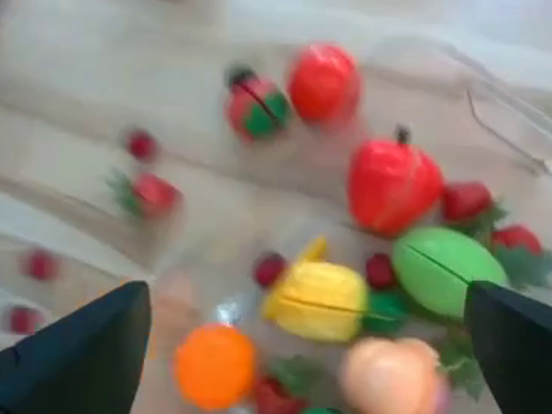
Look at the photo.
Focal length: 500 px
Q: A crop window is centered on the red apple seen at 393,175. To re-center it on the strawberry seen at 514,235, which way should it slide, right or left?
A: right
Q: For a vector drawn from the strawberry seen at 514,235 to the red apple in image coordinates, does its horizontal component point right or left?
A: left
